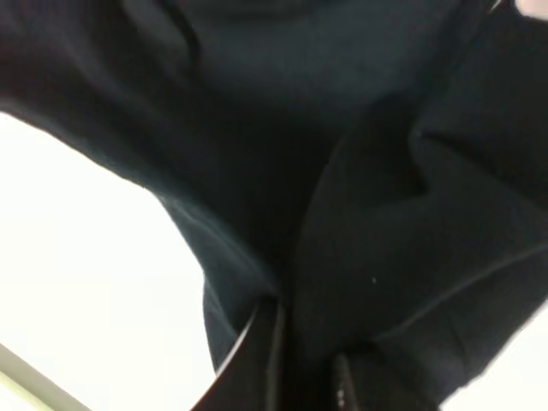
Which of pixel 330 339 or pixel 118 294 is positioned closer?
pixel 330 339

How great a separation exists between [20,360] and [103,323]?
43mm

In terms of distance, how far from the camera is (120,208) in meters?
0.240

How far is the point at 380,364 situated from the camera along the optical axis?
0.091 m

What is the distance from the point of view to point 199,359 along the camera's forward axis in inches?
10.01

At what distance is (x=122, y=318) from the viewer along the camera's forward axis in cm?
25.0

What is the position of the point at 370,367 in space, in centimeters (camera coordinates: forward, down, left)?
(9.0, 2.7, -1.6)

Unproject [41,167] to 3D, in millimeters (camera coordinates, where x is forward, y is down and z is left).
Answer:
(237, -19, 107)

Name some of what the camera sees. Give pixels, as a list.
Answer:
- black cloth (342, 171)

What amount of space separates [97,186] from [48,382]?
10.0cm

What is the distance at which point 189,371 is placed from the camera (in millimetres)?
255

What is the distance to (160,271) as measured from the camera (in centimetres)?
24.7

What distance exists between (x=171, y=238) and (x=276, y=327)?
14.8cm

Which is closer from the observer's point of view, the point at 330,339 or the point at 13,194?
the point at 330,339

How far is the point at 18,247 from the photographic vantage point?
24.4 cm

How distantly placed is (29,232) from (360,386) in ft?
0.671

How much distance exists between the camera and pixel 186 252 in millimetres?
245
